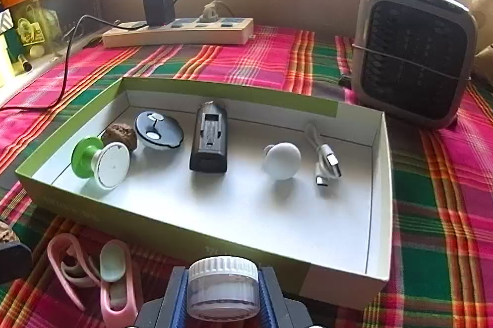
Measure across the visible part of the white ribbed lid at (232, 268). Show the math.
True size ≈ 2.5 cm
Edge pixels: (189, 269), (257, 268)
Apparent size = √((257 - 189)² + (269 - 268)²) = 68 px
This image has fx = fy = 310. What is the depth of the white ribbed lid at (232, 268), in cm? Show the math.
Distance from the camera = focal length × true size / apparent size = 310 × 2.5 / 68 = 11.4 cm
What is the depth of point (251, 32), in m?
0.43
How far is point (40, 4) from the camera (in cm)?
43.0
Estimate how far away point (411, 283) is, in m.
0.15
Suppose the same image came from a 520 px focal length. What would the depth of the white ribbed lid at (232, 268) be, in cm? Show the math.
Distance from the camera = focal length × true size / apparent size = 520 × 2.5 / 68 = 19.1 cm
